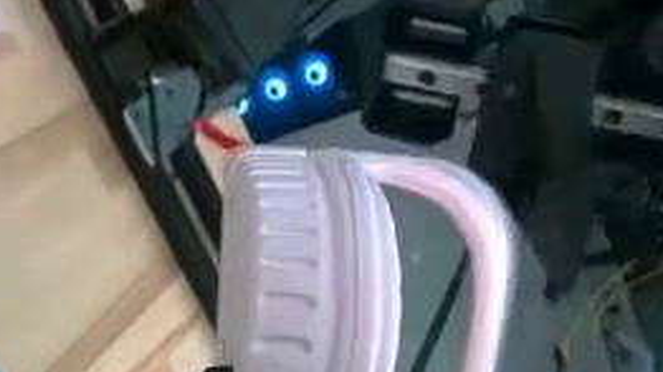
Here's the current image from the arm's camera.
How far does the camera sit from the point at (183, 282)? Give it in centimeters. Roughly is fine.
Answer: 69 cm
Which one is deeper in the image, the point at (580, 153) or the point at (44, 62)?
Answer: The point at (44, 62)
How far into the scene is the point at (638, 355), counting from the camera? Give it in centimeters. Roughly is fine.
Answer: 499 cm
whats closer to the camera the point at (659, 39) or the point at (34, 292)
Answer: The point at (659, 39)
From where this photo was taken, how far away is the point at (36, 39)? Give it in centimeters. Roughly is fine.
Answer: 61 cm
